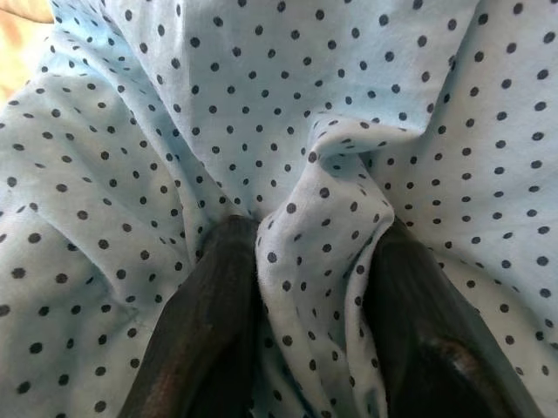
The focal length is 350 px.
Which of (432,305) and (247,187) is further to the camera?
(247,187)

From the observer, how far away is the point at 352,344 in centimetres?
7.1

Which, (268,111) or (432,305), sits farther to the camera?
(268,111)

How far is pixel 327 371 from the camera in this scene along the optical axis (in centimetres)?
7.4

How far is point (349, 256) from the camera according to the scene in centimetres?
7.5

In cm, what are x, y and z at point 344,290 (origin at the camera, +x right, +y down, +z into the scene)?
(1.4, 1.9, 7.7)

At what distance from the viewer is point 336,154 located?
75 mm

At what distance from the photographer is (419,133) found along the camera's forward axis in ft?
0.258

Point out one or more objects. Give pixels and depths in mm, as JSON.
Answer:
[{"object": "dotted fabric", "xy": [288, 112], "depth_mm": 85}]

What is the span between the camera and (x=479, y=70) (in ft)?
0.251

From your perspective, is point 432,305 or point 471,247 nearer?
point 432,305

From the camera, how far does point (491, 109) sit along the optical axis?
0.258 ft

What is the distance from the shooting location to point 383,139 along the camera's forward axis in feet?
0.253

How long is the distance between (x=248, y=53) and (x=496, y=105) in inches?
2.20

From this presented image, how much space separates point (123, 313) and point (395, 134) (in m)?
0.072

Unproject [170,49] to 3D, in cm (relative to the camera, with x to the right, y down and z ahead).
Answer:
(-2.2, -3.2, 7.3)

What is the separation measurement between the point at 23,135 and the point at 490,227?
0.367 ft

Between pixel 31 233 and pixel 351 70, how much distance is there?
7.4 centimetres
